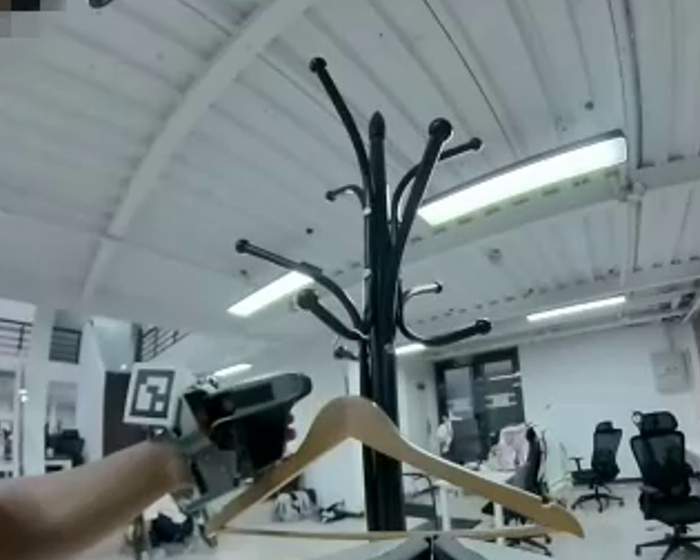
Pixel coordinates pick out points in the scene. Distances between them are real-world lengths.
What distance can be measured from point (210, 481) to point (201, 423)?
59 mm

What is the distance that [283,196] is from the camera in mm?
2554

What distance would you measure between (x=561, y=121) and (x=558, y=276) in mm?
2384

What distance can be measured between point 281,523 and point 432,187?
4540 mm

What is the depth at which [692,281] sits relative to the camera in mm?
3044

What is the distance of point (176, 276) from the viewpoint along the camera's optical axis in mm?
3569

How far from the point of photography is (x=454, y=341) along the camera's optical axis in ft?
1.30

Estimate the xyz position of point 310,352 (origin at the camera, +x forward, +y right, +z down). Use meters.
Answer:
(4.936, -0.607, 1.038)

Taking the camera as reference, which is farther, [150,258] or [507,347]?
[507,347]

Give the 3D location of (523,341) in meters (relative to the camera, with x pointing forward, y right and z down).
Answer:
(4.671, 2.658, 0.851)

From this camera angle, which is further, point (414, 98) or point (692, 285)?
point (692, 285)

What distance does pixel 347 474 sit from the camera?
426.0 centimetres

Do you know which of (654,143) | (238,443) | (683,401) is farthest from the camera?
(683,401)

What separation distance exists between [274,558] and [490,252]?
3.78 metres

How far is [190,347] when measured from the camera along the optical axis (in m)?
6.17

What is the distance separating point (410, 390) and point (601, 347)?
291.3 cm

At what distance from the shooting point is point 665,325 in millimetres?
3496

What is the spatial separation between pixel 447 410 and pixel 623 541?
3.00 m

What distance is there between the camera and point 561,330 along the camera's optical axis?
13.845 feet

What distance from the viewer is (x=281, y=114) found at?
1.91m

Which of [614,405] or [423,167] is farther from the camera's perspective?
[614,405]

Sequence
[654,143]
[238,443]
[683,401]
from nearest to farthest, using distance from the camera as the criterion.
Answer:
[238,443], [654,143], [683,401]

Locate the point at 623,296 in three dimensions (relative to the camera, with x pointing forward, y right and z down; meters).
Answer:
(3.096, 3.073, 0.012)
